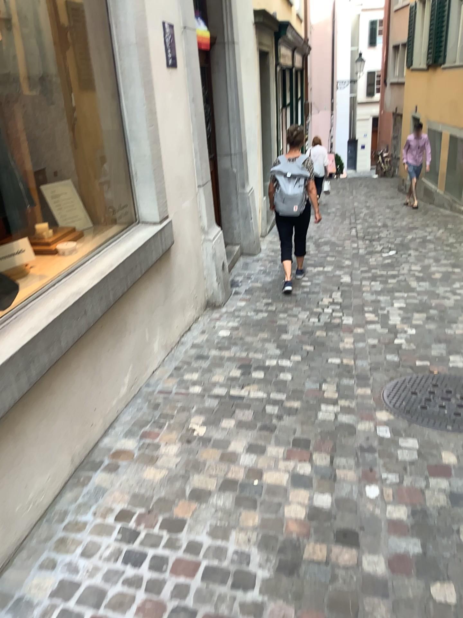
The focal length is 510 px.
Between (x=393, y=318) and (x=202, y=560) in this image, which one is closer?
(x=202, y=560)

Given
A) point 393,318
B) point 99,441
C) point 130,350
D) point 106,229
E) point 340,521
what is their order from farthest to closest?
point 393,318 → point 106,229 → point 130,350 → point 99,441 → point 340,521

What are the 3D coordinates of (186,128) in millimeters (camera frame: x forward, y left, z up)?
(3963, 347, 1349)

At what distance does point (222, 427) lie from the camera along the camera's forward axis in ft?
8.67

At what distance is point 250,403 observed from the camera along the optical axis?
9.43ft

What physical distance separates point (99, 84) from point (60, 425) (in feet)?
6.99

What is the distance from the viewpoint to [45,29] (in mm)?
2811

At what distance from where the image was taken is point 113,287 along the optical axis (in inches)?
104

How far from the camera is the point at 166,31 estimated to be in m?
3.47

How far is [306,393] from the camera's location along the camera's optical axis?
298 centimetres

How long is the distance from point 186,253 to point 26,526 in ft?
8.10

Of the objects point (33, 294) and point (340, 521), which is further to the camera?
point (33, 294)

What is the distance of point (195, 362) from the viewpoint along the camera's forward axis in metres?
3.39

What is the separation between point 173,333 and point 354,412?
1528 mm

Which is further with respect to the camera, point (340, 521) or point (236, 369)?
point (236, 369)

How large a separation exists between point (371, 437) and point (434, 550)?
718mm

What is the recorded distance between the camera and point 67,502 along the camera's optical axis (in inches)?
82.6

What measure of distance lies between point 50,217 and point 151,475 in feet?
6.10

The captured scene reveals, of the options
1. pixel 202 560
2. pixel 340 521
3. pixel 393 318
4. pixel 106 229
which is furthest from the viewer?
pixel 393 318

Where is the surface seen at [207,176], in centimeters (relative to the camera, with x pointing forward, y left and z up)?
(479, 22, 118)

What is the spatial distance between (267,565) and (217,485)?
463mm

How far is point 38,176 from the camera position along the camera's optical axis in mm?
3443

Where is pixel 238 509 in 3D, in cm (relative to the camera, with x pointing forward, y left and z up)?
(207, -3, -84)
